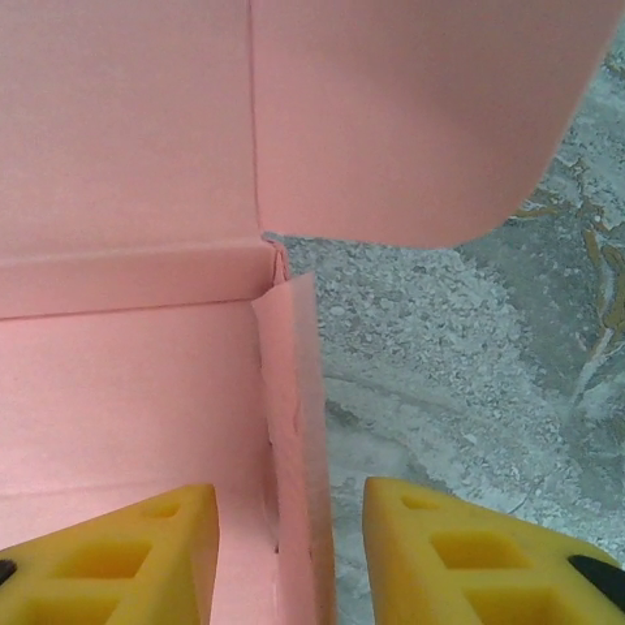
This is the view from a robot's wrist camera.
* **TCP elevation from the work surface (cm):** 3.5
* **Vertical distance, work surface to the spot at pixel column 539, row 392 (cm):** 0.0
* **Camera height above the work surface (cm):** 12.8
